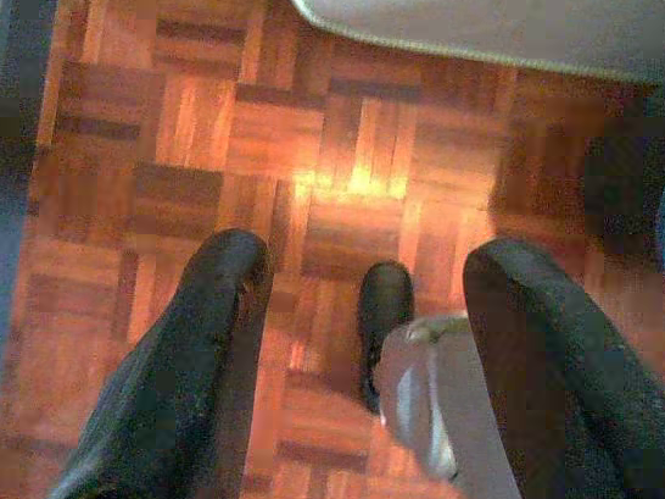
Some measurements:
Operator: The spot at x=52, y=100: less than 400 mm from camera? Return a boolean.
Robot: False
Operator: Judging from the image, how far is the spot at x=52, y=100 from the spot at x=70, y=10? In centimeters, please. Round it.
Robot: approx 13 cm
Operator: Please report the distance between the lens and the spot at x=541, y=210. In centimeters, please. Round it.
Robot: Roughly 66 cm from the viewpoint.
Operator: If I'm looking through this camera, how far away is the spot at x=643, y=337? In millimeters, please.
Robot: That's 674 mm.
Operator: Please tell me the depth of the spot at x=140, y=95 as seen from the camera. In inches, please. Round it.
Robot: The spot at x=140, y=95 sits about 27 in away.
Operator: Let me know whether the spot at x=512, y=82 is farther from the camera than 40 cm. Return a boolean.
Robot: True
